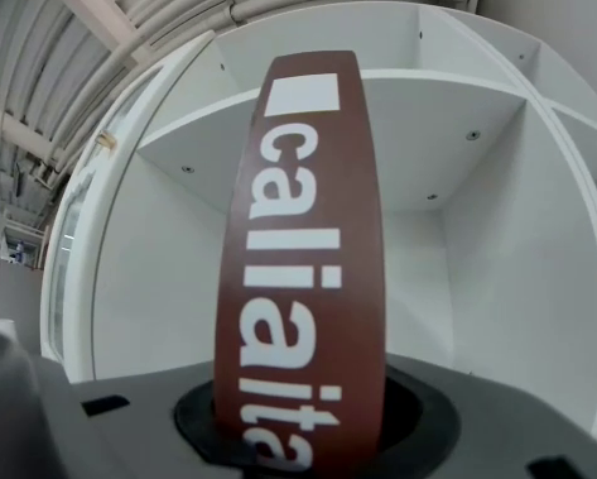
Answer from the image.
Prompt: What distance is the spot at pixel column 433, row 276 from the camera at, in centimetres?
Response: Around 26.6 centimetres.

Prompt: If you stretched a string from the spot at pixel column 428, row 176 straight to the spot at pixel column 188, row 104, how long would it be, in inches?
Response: Best guess: 13.7 inches.

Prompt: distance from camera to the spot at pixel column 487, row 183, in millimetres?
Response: It's about 152 millimetres away.

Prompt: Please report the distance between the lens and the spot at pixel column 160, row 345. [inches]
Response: Close to 6.9 inches.

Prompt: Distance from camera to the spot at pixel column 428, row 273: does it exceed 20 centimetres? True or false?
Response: true

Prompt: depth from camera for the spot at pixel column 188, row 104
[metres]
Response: I'd estimate 0.238 metres.

